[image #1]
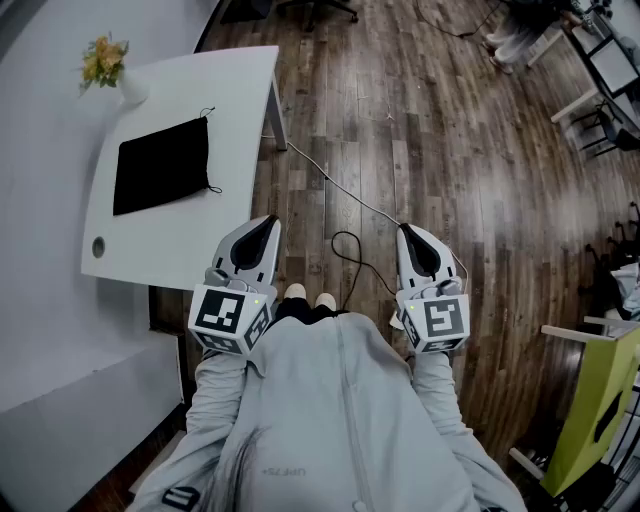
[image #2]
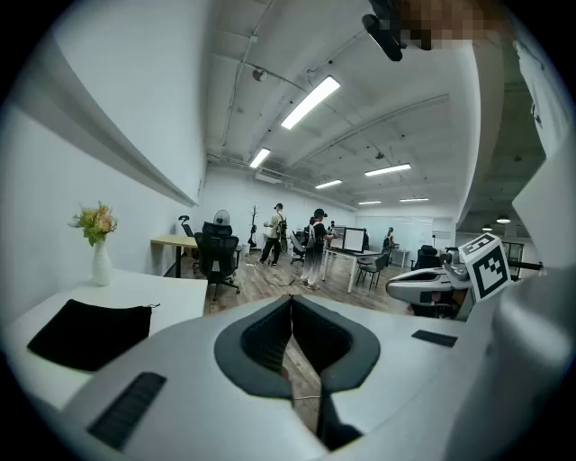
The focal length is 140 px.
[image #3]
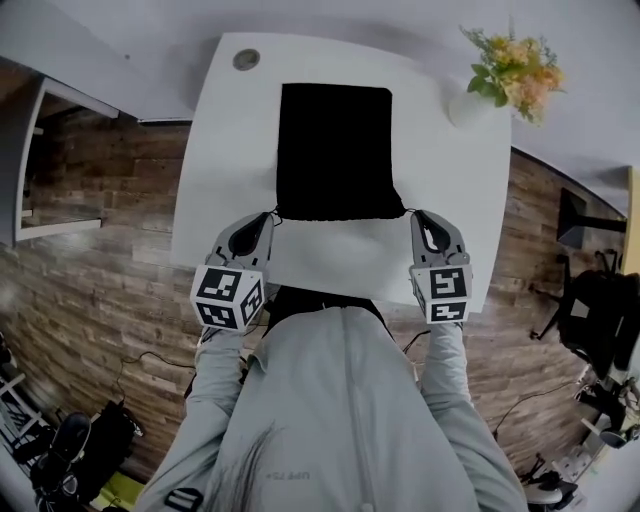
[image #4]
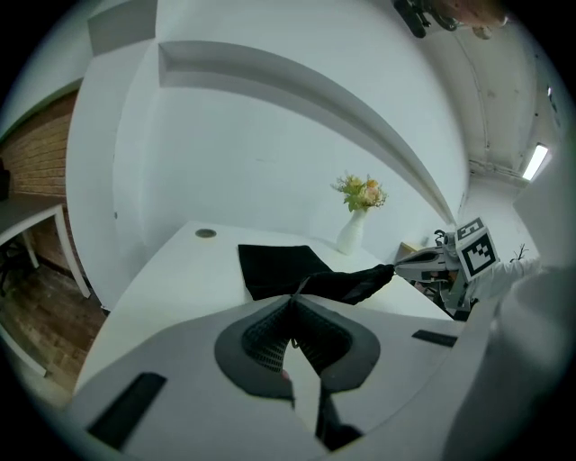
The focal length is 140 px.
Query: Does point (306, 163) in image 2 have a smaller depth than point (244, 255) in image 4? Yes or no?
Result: no
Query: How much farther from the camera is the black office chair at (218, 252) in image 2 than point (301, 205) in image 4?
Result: 0.7 m
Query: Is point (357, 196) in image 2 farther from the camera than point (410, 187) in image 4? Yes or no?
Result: yes
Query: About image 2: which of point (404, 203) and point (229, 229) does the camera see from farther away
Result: point (404, 203)
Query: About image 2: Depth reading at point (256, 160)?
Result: 3.5 m
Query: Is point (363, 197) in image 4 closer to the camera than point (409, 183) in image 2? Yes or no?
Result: yes
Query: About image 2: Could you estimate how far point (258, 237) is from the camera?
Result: 4.9 m
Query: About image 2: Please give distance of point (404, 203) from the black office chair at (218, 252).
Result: 6.8 m
